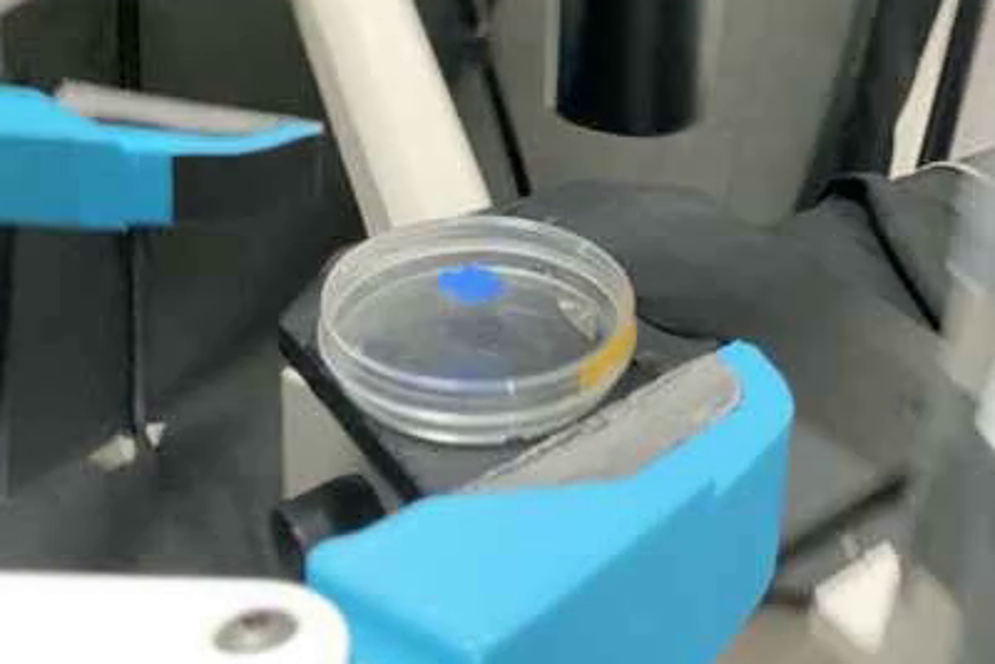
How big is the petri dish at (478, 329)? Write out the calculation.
Real size ≈ 8.8 cm
Edges: (319, 330), (635, 330)
Apparent size = 635 - 319 = 316 px
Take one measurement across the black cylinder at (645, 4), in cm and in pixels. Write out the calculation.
Real size ≈ 4.2 cm
Edges: (563, 0), (722, 8)
Apparent size = √((722 - 563)² + (8 - 0)²) = 159 px
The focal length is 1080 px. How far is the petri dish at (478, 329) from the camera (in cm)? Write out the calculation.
Depth = focal length · real size / apparent size = 1080 · 8.8 / 316 = 30.1 cm
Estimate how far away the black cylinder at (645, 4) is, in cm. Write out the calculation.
Depth = focal length · real size / apparent size = 1080 · 4.2 / 159 = 28.5 cm
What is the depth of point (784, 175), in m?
1.128
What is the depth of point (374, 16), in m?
0.423
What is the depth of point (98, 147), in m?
0.308
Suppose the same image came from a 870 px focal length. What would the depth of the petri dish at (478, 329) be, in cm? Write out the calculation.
Depth = focal length · real size / apparent size = 870 · 8.8 / 316 = 24.2 cm
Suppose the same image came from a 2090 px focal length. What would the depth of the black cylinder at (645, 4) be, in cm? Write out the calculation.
Depth = focal length · real size / apparent size = 2090 · 4.2 / 159 = 55.2 cm
